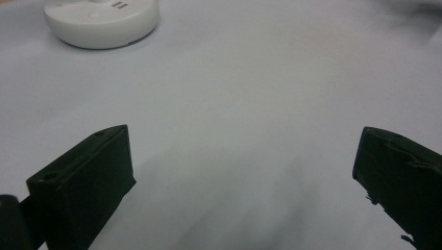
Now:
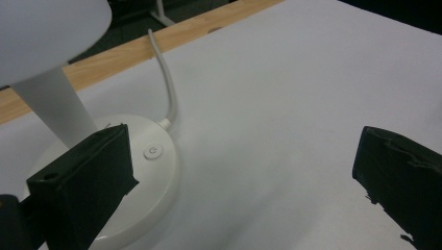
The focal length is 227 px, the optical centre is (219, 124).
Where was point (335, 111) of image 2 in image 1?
out of view
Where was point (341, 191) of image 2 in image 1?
[274, 28]
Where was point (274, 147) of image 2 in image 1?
[228, 11]
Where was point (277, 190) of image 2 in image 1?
[229, 27]
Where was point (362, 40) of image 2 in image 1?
out of view
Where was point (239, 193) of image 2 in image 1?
[201, 28]
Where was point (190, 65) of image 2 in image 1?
out of view
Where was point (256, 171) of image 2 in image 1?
[215, 20]
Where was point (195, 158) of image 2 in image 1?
[169, 16]
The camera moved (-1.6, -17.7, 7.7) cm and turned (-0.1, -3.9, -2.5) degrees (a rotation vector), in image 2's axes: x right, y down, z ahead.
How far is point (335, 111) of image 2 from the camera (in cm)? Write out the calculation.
In image 1: out of view, so can't triangulate
Estimated depth ≈ 26.2 cm
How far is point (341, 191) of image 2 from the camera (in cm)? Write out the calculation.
In image 1: (274, 28)
Lens distortion: small
Without the rotation = (274, 28) rotated by (0.1, 3.9, 2.5) degrees = (295, 29)
Disparity in y = 29 - 191 = -162 px
Pixels from centre = 29 - 124 = -95 px
Depth = (focal length × move down - pixels from centre × move ahead) / disparity = (227 × (-17.7) - (-95) × 7.7) / (-162) = (-4017.9 - (-731.5)) / (-162) = -3286.4 / (-162) = 20.3 cm
